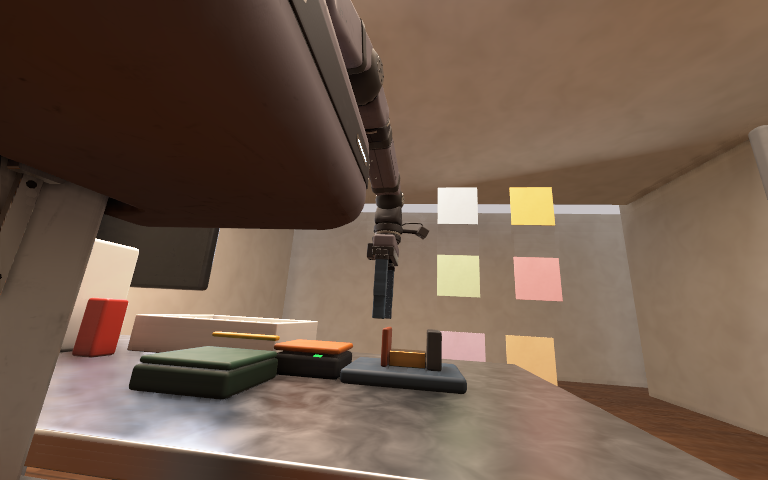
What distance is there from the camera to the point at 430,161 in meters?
3.94

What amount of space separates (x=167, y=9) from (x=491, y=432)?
1.537 ft

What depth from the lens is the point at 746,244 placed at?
10.279ft

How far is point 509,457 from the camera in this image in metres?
0.30

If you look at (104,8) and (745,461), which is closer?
(104,8)

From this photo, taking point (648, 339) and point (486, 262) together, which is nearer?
point (648, 339)

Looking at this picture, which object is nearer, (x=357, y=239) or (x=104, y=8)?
(x=104, y=8)

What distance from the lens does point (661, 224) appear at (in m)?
4.26

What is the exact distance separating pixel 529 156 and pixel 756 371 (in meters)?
3.26

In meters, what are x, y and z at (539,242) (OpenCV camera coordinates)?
(3.170, 0.051, 5.862)

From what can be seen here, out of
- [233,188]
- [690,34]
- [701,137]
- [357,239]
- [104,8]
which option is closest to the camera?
[104,8]

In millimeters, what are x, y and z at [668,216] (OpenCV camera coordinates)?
(4095, -338, 4138)

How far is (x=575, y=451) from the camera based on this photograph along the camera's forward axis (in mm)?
328

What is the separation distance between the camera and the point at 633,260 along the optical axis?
15.767 ft

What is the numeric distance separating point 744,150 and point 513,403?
4.78m

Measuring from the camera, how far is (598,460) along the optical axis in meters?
0.31

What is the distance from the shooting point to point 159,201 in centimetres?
22.9

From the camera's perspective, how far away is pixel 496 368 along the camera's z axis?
86.4cm

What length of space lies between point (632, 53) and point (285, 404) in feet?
10.59

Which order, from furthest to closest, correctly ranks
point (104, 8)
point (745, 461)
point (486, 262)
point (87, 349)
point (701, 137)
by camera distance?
point (486, 262) > point (701, 137) > point (745, 461) > point (87, 349) > point (104, 8)

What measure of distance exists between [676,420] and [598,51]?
4.03m

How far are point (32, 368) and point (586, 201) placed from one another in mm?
6071

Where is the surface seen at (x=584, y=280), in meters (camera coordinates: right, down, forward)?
(3.887, 0.785, 5.574)
